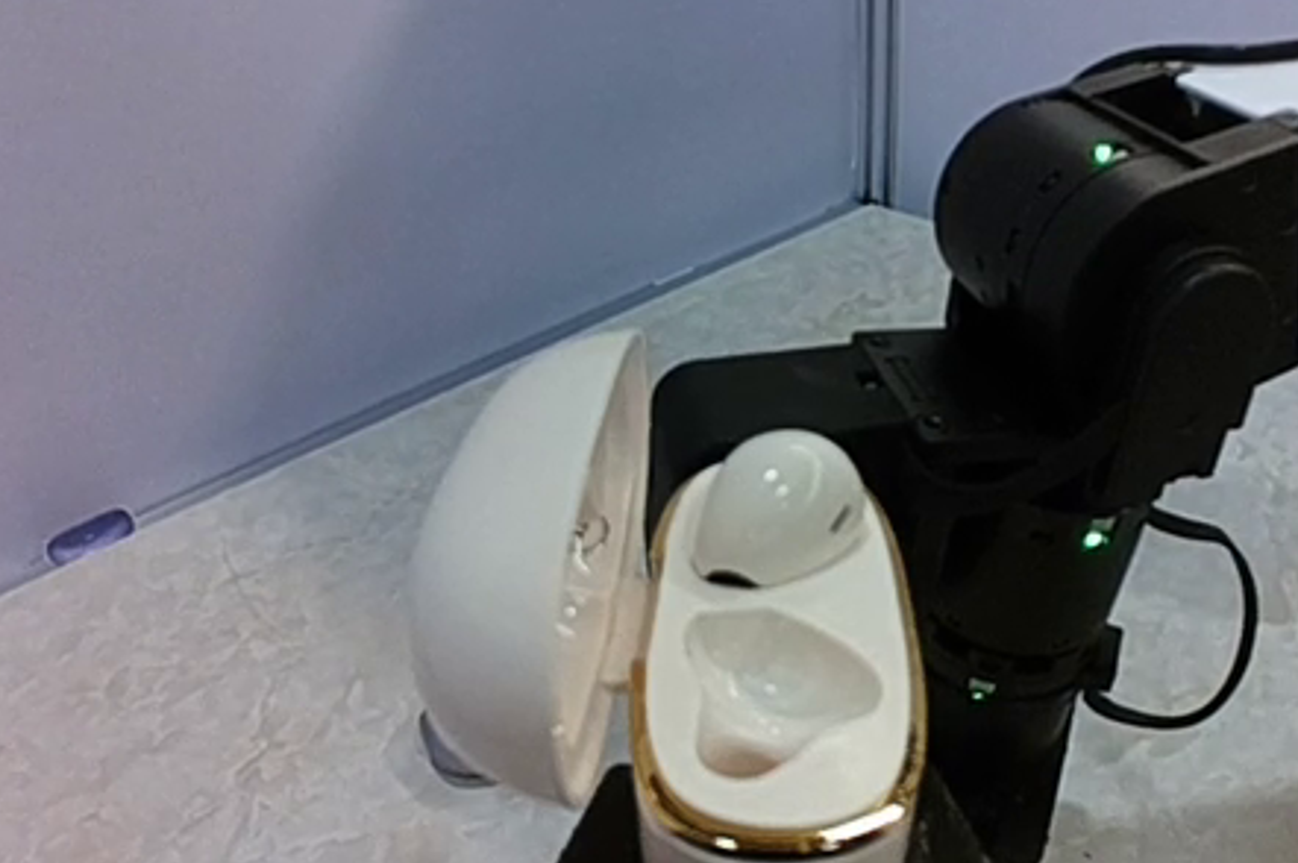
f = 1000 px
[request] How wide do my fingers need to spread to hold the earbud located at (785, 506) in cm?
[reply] 1.4
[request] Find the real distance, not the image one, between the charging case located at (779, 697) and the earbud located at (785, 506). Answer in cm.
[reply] 1.8
